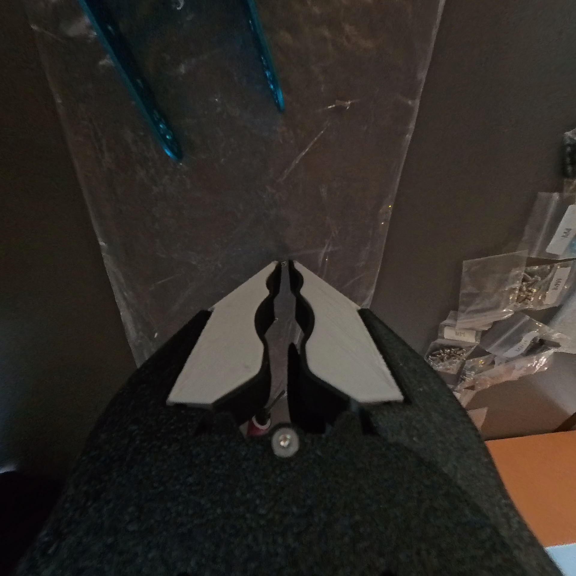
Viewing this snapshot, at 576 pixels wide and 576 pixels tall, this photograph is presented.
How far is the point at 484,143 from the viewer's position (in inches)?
5.40

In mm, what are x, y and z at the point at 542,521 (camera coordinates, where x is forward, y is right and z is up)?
(213, 225, -207)

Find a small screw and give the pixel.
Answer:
[283, 263]

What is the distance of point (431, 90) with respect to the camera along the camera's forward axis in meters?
0.124

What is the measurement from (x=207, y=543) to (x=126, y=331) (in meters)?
0.167

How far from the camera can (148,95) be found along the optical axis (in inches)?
4.31

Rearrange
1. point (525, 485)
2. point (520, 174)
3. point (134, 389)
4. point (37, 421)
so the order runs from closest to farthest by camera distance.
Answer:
point (134, 389) < point (520, 174) < point (37, 421) < point (525, 485)

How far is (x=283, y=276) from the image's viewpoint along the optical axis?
163 mm

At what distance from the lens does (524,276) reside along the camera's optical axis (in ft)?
0.579

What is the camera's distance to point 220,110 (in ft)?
0.395

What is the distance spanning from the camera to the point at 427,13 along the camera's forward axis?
110 millimetres

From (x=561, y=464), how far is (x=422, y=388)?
1.141 ft

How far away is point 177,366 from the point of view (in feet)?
0.238

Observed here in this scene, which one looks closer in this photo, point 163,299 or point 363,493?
point 363,493

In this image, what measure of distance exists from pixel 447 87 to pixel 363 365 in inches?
5.84

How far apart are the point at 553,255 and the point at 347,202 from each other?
0.145 m

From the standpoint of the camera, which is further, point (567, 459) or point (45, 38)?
point (567, 459)

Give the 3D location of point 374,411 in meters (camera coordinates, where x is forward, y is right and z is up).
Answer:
(0.061, 0.022, -0.031)
